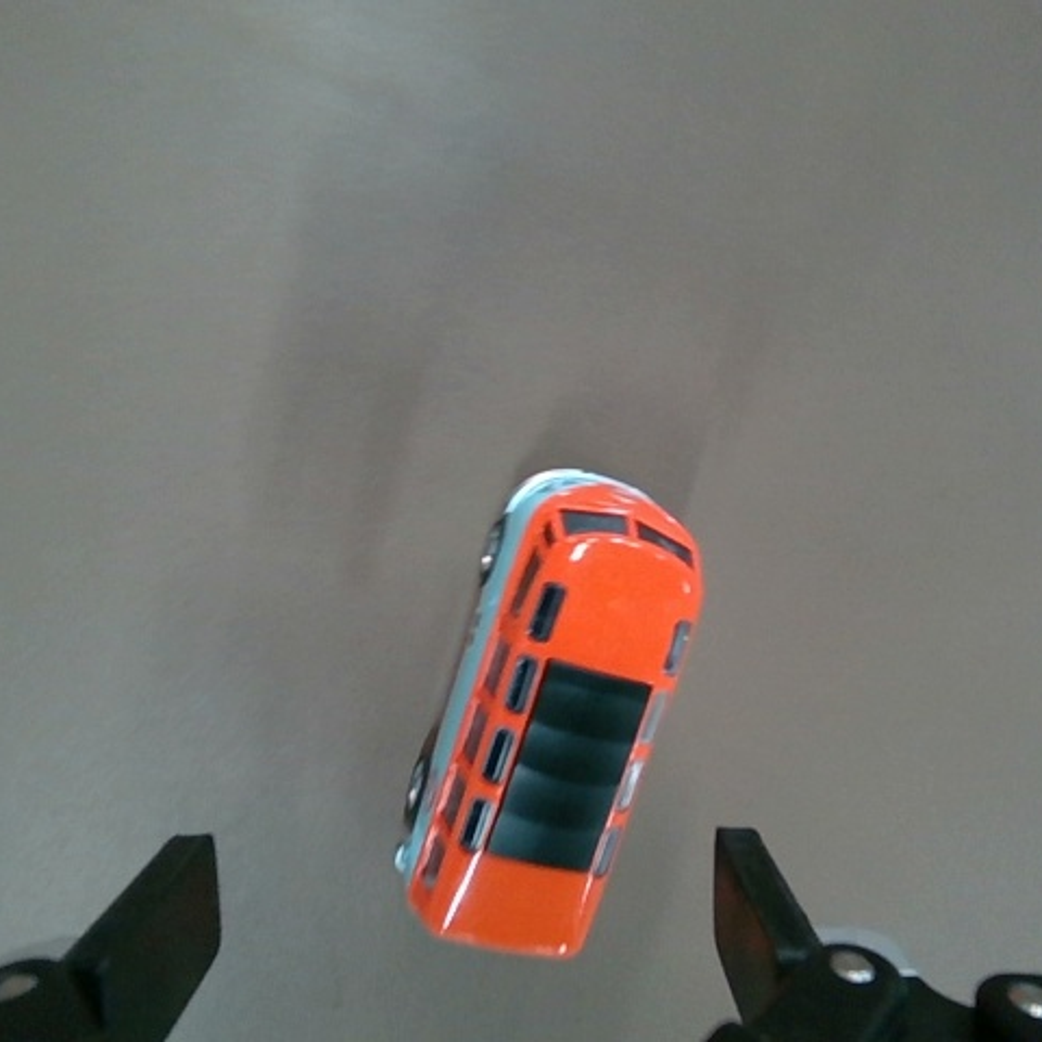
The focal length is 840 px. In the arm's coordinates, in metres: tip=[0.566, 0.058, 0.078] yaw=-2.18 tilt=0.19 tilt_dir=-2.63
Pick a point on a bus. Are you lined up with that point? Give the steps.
Bus: at (561, 736)
Where the gripper would land: (449, 749)
Error right in the picture ≈ 0.025 m
Error up in the picture ≈ 0.009 m
Picture right, in the arm's axes = (cos(yaw), sin(yaw)) = (cos(-2.18), sin(-2.18)) = (-0.572, -0.820)
Picture up, in the arm's axes = (-sin(yaw), cos(yaw)) = (0.820, -0.572)
Move = error right × picture right + error up × picture up = 0.025 × (-0.572, -0.820) + 0.009 × (0.820, -0.572) = (-0.007, -0.026) m
Goal = tip + move = (0.566, 0.058) + (-0.007, -0.026) = (0.559, 0.032) m
Distance to move = √((-0.007)² + (-0.026)²) = 0.027 m
Lined up (within 0.02 m)? 0.027 ≥ 0.02, so no
